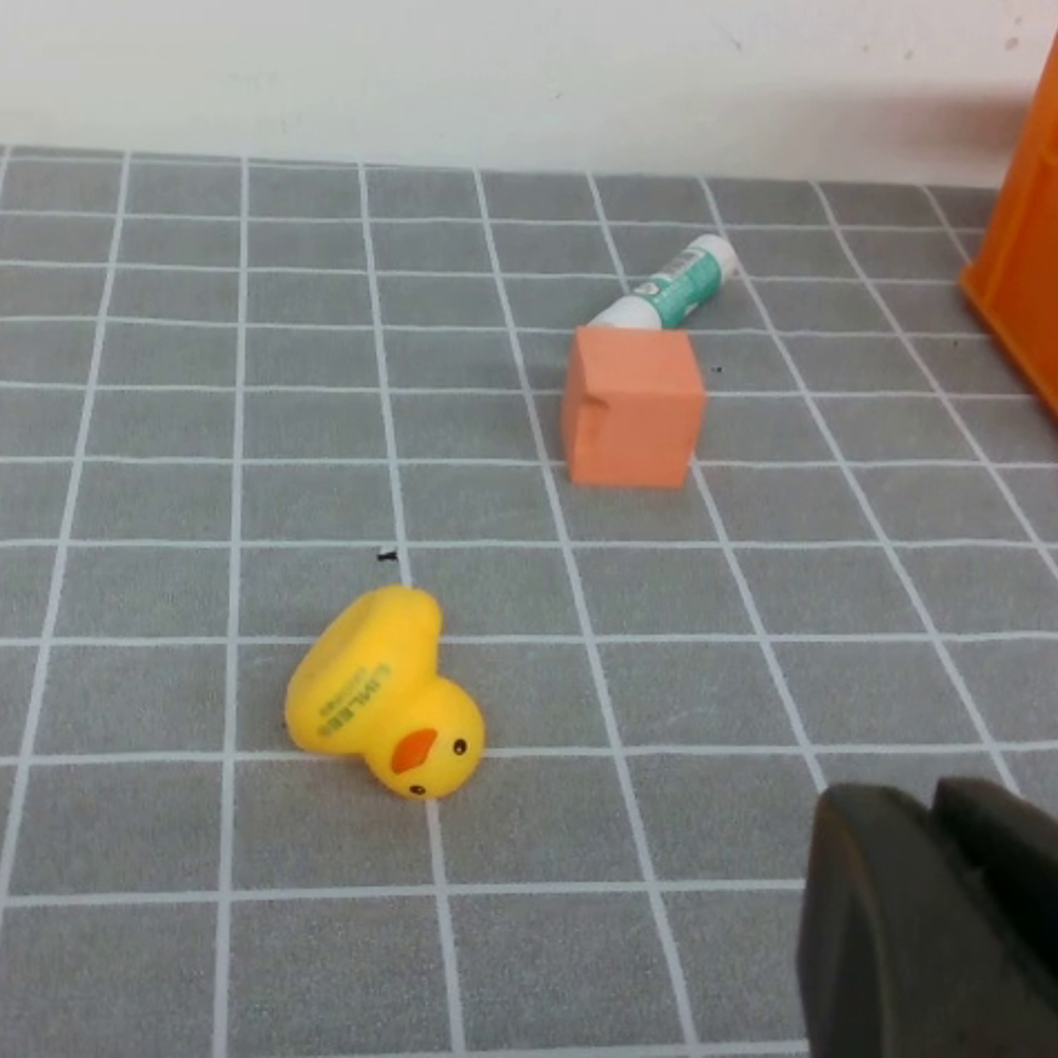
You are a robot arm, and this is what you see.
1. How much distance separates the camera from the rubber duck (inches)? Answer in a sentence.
The distance between the lens and the rubber duck is 11.7 inches.
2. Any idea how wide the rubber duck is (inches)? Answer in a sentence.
The rubber duck has a width of 1.8 inches.
